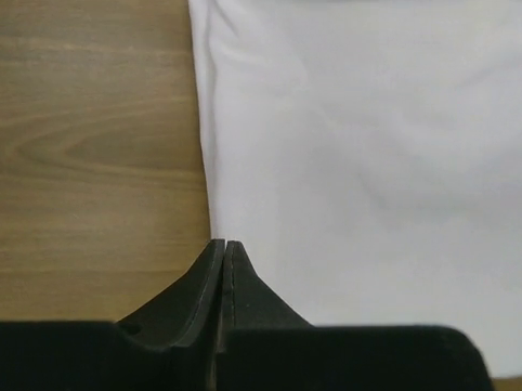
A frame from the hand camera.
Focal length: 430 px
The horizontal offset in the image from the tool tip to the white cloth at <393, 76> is 8.1cm to the right.
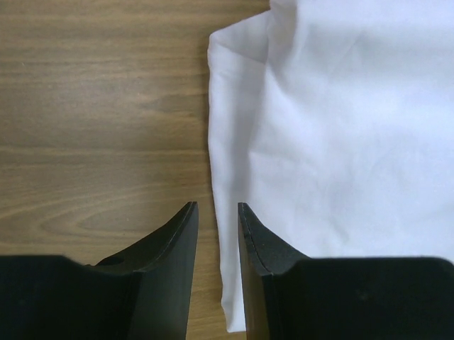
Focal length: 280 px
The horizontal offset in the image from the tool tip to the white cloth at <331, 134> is 6.7cm to the right.
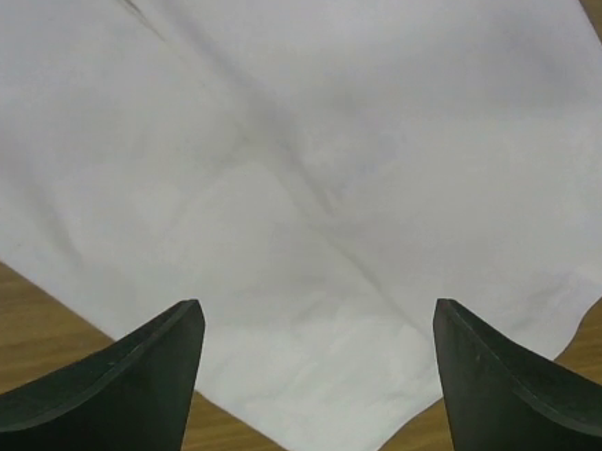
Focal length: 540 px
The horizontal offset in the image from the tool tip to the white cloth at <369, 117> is 1.9cm to the right.
